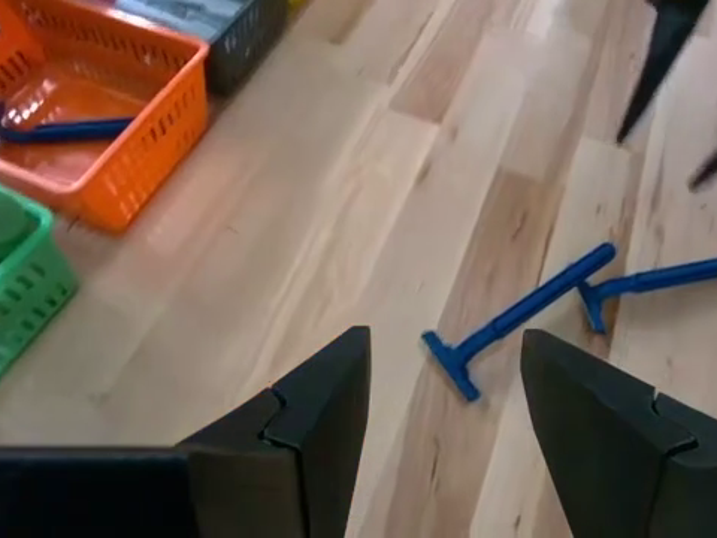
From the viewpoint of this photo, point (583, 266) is 246 mm away.
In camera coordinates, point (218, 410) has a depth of 234 mm.
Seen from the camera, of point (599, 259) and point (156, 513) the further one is point (599, 259).
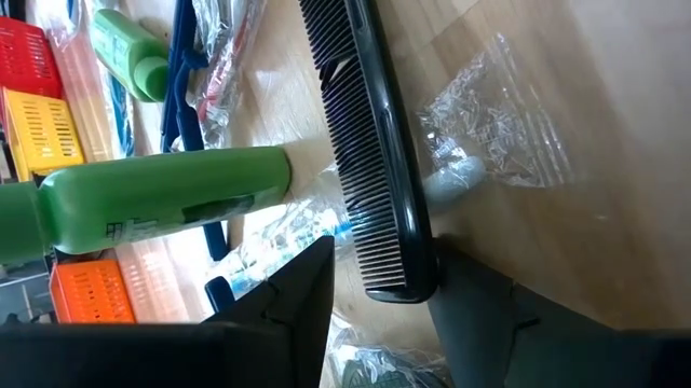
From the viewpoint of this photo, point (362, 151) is 97 mm away.
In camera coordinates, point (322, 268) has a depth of 82 mm.
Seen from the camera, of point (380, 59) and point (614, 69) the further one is point (380, 59).
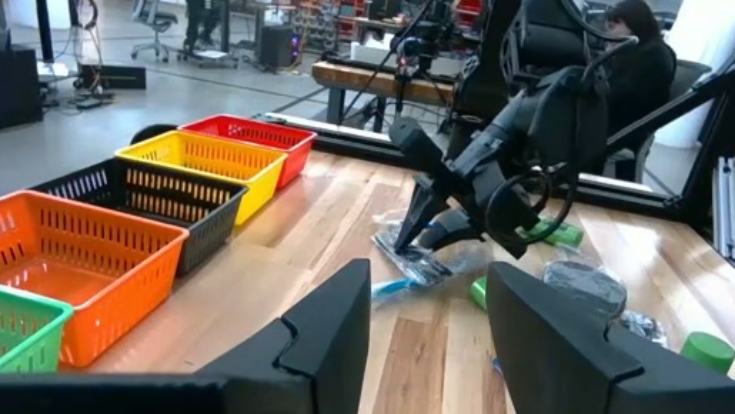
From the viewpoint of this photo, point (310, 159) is 739 mm away.
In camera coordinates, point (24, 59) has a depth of 3210 mm.
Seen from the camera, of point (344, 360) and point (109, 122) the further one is point (109, 122).
